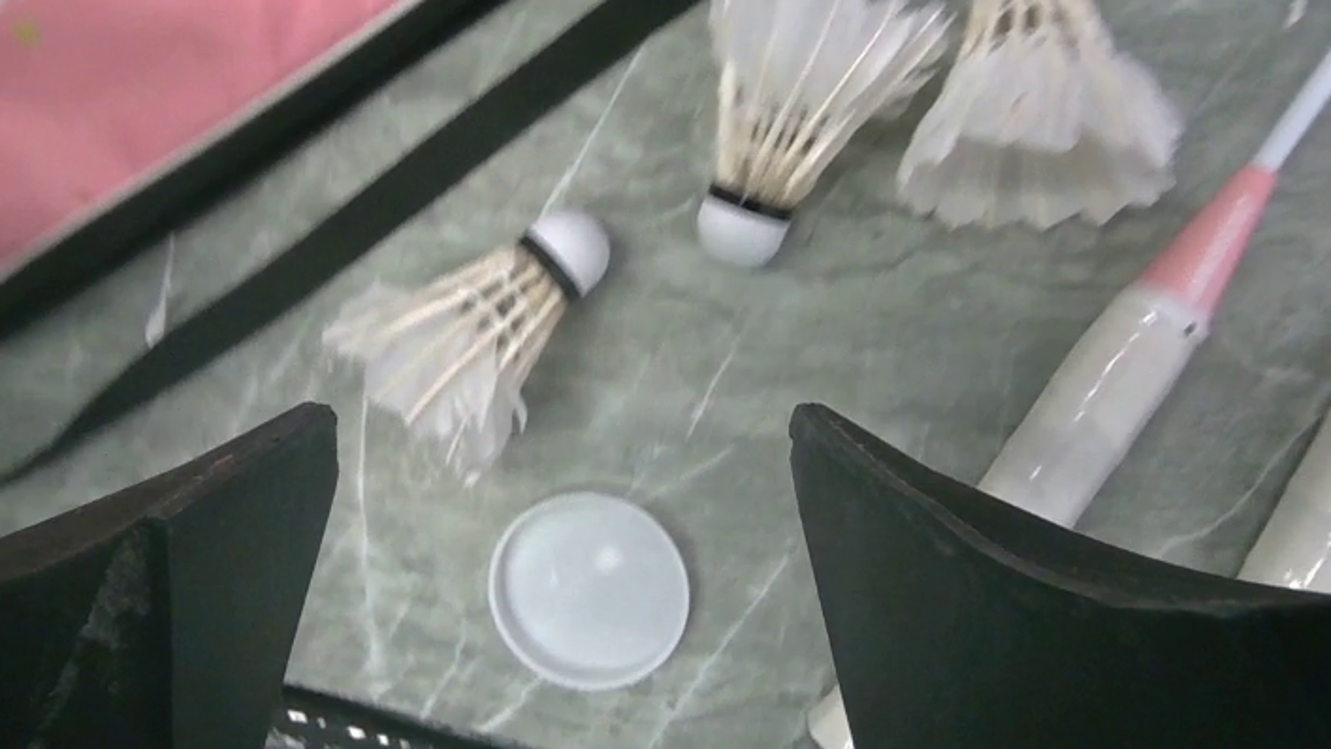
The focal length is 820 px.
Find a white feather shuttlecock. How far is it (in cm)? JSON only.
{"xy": [1047, 132], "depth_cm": 19.1}
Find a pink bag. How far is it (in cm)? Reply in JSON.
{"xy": [100, 8], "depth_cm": 26.9}
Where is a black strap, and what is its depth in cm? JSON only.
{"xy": [631, 8], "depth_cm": 26.1}
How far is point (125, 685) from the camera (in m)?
0.08
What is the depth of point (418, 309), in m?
0.23
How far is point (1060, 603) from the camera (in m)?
0.06
